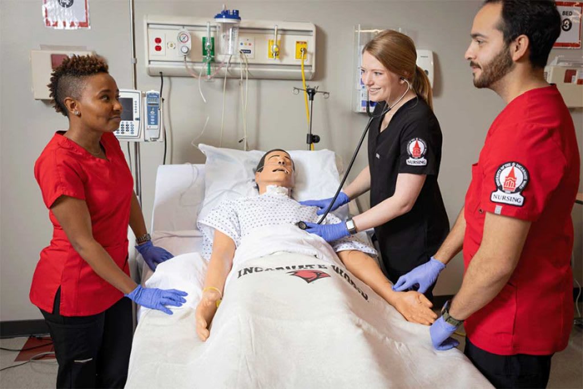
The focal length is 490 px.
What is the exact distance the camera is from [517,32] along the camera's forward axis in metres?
1.09

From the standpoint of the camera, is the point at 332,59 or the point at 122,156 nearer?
the point at 122,156

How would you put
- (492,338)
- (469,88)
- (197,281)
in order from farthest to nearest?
(469,88) > (197,281) > (492,338)

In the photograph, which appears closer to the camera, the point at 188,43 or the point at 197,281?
the point at 197,281

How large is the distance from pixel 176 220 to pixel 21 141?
0.94 metres

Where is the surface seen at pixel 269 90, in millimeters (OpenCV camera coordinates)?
(-119, -553, 2582)

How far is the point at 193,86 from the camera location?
2.51 metres

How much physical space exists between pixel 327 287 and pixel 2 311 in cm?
209

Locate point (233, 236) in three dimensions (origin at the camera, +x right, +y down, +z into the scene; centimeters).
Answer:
(-22, 16, 187)

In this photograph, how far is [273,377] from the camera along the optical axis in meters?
1.11

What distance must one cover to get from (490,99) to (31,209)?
2597mm

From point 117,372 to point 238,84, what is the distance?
1497 millimetres

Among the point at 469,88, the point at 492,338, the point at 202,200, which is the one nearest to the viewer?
the point at 492,338

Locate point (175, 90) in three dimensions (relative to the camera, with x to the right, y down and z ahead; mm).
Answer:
(-597, -536, 2504)

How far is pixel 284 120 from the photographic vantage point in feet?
8.62

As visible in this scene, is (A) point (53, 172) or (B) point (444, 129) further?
(B) point (444, 129)

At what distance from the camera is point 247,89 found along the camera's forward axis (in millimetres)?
2547

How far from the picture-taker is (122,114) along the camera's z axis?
2043 millimetres

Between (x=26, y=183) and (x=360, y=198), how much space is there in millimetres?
1750

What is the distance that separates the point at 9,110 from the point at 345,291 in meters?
1.99

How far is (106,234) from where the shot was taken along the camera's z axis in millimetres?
1586

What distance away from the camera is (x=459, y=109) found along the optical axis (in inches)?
110

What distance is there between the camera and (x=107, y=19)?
2.39 metres
